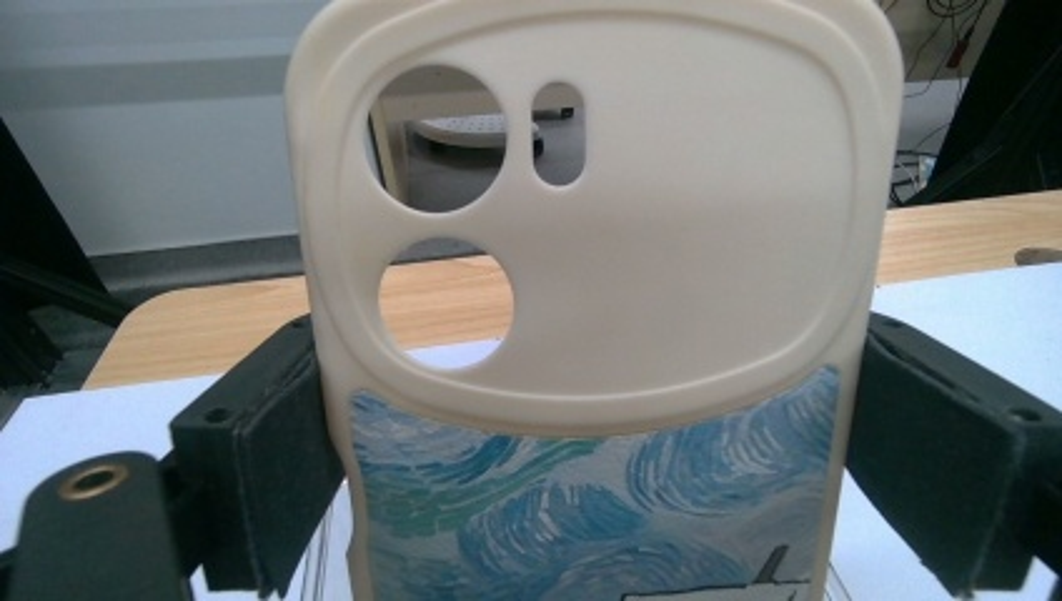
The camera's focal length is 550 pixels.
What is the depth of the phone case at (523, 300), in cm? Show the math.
True span ≈ 7.6 cm
Endpoints: (311, 300), (867, 300)
Apparent span = 867 − 311 = 556 px
Depth = focal length × true span ÷ apparent span = 550 × 7.6 ÷ 556 = 7.5 cm
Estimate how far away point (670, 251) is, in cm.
7.1
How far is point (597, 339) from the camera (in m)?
0.074
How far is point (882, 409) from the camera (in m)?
0.077
